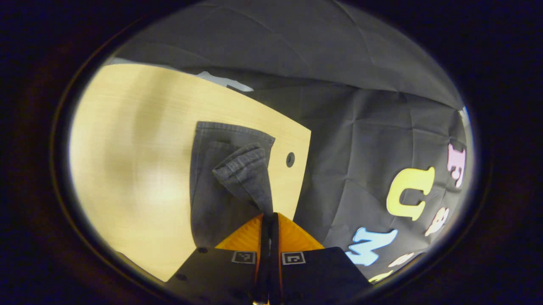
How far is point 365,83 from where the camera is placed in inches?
25.45

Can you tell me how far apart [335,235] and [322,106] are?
995 millimetres

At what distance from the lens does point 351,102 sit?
30.56 inches

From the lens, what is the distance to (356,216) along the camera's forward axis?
58.4 cm

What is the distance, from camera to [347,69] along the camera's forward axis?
58.0 centimetres

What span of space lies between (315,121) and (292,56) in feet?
1.75

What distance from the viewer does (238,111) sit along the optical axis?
11.97 inches

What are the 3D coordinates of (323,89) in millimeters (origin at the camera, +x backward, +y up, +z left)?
(-918, 609, -421)

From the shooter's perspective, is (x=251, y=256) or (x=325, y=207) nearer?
(x=251, y=256)

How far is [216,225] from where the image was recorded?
0.25m

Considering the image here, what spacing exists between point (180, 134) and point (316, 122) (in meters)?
0.86

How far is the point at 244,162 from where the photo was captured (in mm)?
172

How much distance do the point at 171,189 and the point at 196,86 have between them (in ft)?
0.77

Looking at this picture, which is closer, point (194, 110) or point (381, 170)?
point (194, 110)

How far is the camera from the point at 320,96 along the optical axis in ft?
3.01

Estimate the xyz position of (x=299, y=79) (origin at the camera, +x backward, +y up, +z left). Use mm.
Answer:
(-912, 697, -228)

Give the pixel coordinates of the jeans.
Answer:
(220, 186)

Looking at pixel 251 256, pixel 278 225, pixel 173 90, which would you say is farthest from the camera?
pixel 173 90
